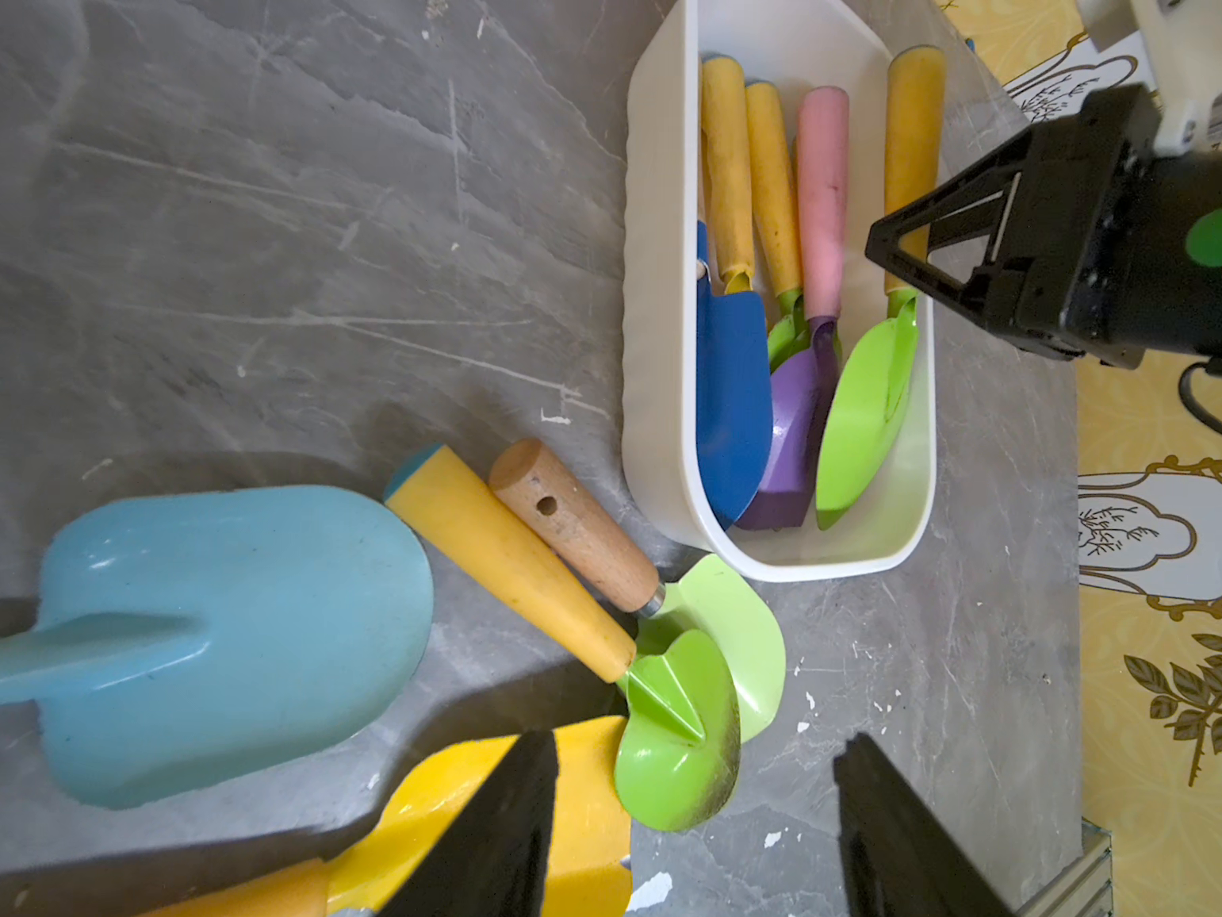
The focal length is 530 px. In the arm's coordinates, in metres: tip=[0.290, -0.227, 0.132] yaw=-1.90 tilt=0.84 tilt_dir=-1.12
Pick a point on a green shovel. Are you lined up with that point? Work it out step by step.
Green shovel: at (860, 420)
Spot straight below the gripper: (470, 633)
Gap right in the picture ~ 0.155 m
Gap up in the picture ~ 0.081 m
Picture right, in the arm's axes = (cos(yaw), sin(yaw)) = (cos(-1.90), sin(-1.90)) = (-0.323, -0.946)
Picture up, in the arm's axes = (-sin(yaw), cos(yaw)) = (0.946, -0.323)
Move = gap right * picture right + gap up * picture up = 0.155 * (-0.323, -0.946) + 0.081 * (0.946, -0.323) = (0.027, -0.173) m
Target = tip + move = (0.290, -0.227) + (0.027, -0.173) = (0.317, -0.400) m
Length of the move = sqrt(0.027**2 + (-0.173)**2) = 0.175 m
Lined up (within 0.02 m)? 0.175 >= 0.02, so no
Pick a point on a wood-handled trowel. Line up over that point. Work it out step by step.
Wood-handled trowel: at (579, 527)
Spot straight below the gripper: (470, 633)
Gap right in the picture ~ 0.027 m
Gap up in the picture ~ 0.037 m
Picture right, in the arm's axes = (cos(yaw), sin(yaw)) = (cos(-1.90), sin(-1.90)) = (-0.323, -0.946)
Picture up, in the arm's axes = (-sin(yaw), cos(yaw)) = (0.946, -0.323)
Move = gap right * picture right + gap up * picture up = 0.027 * (-0.323, -0.946) + 0.037 * (0.946, -0.323) = (0.026, -0.037) m
Target = tip + move = (0.290, -0.227) + (0.026, -0.037) = (0.316, -0.264) m
Length of the move = sqrt(0.026**2 + (-0.037)**2) = 0.045 m
Already lined up (within 0.02 m)? 0.045 >= 0.02, so no
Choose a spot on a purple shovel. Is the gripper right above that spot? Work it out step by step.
Purple shovel: at (799, 427)
Spot straight below the gripper: (470, 633)
Gap right in the picture ~ 0.134 m
Gap up in the picture ~ 0.078 m
Picture right, in the arm's axes = (cos(yaw), sin(yaw)) = (cos(-1.90), sin(-1.90)) = (-0.323, -0.946)
Picture up, in the arm's axes = (-sin(yaw), cos(yaw)) = (0.946, -0.323)
Move = gap right * picture right + gap up * picture up = 0.134 * (-0.323, -0.946) + 0.078 * (0.946, -0.323) = (0.031, -0.152) m
Target = tip + move = (0.290, -0.227) + (0.031, -0.152) = (0.321, -0.379) m
Length of the move = sqrt(0.031**2 + (-0.152)**2) = 0.155 m
Lined up (within 0.02 m)? 0.155 >= 0.02, so no
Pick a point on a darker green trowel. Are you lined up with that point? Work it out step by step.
Darker green trowel: at (679, 741)
Spot straight below the gripper: (470, 633)
Gap right in the picture ~ 0.074 m
Gap up in the picture ~ -0.044 m
Picture right, in the arm's axes = (cos(yaw), sin(yaw)) = (cos(-1.90), sin(-1.90)) = (-0.323, -0.946)
Picture up, in the arm's axes = (-sin(yaw), cos(yaw)) = (0.946, -0.323)
Move = gap right * picture right + gap up * picture up = 0.074 * (-0.323, -0.946) + (-0.044) * (0.946, -0.323) = (-0.066, -0.056) m
Target = tip + move = (0.290, -0.227) + (-0.066, -0.056) = (0.224, -0.283) m
Length of the move = sqrt((-0.066)**2 + (-0.056)**2) = 0.087 m
Lined up (within 0.02 m)? 0.087 >= 0.02, so no
